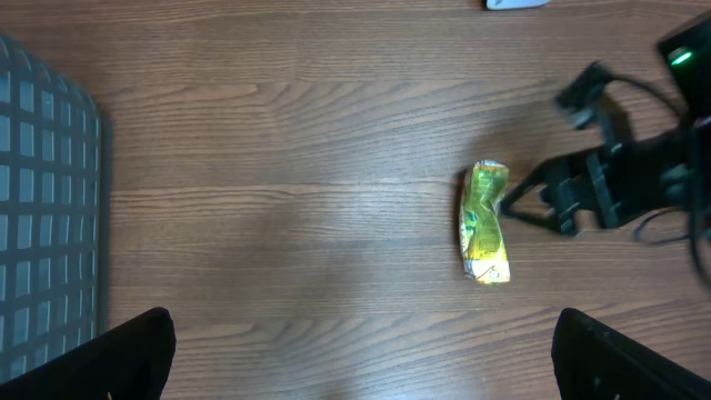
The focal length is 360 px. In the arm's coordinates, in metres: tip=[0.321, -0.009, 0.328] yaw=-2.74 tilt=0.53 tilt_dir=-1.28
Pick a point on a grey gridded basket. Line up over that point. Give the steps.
Grey gridded basket: at (56, 132)
Where the gripper would land: (337, 248)
Error right in the image ~ -0.261 m
Error up in the image ~ 0.110 m
Image right, in the arm's axes = (cos(yaw), sin(yaw)) = (cos(-2.74), sin(-2.74)) = (-0.920, -0.391)
Image up, in the arm's axes = (-sin(yaw), cos(yaw)) = (0.391, -0.920)
Move = error right * image right + error up * image up = -0.261 * (-0.920, -0.391) + 0.110 * (0.391, -0.920) = (0.283, 0.001) m
Target = tip + move = (0.321, -0.009) + (0.283, 0.001) = (0.604, -0.008) m
Distance to move = sqrt(0.283**2 + 0.001**2) = 0.283 m
Already lined up (within 0.02 m)? 0.283 >= 0.02, so no
